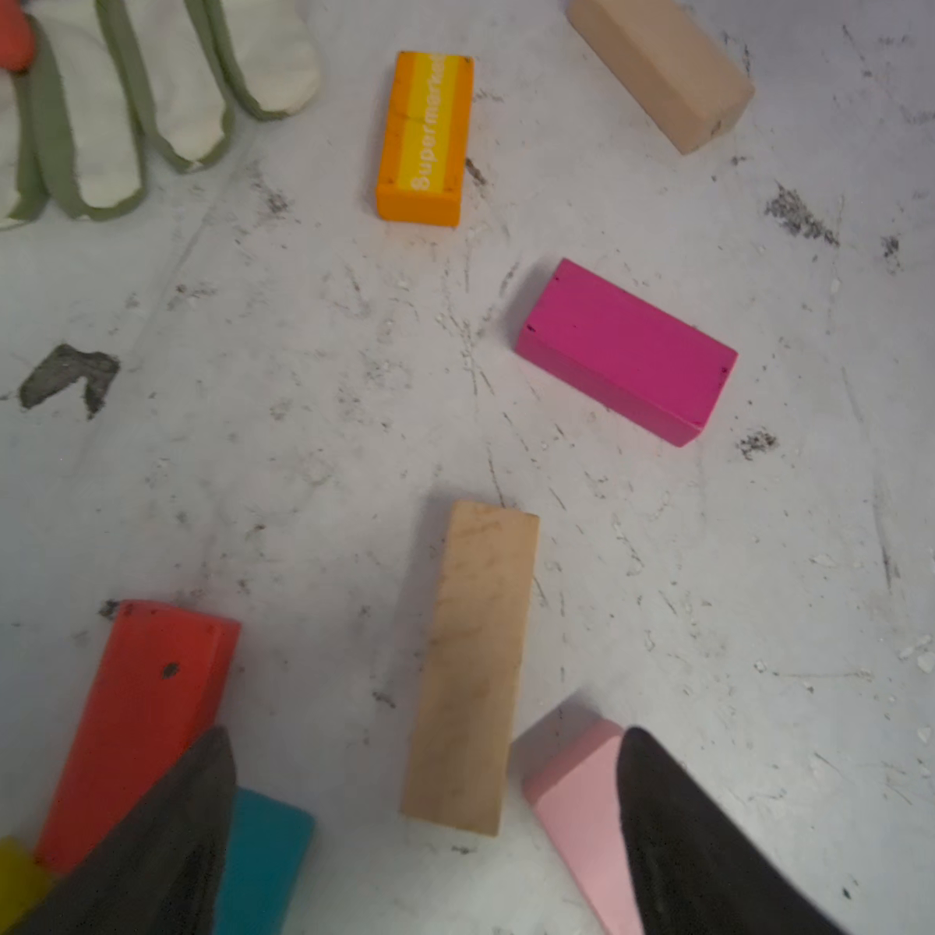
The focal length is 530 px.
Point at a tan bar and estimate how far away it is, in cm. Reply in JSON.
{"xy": [474, 662], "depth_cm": 13.8}
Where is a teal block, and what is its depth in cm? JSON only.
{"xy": [262, 859], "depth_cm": 13.0}
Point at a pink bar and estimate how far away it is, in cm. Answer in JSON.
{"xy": [575, 801], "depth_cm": 12.8}
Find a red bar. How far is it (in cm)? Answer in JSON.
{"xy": [142, 728], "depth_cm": 13.3}
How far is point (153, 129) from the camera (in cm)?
18.4
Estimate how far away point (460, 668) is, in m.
0.137
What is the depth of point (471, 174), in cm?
19.3
